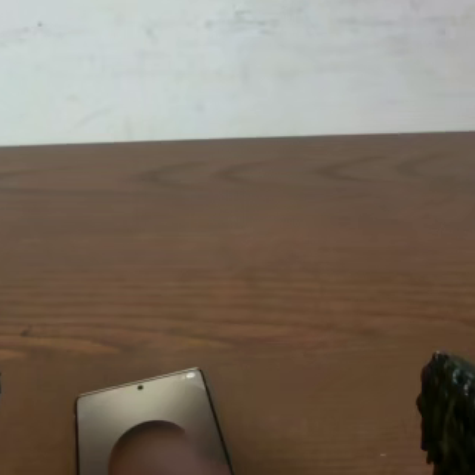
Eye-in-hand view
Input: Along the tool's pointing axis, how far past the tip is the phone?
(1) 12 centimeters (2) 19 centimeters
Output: 1
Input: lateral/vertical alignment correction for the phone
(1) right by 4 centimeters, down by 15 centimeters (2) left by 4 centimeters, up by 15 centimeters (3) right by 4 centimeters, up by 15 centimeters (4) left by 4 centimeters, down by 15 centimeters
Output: 4
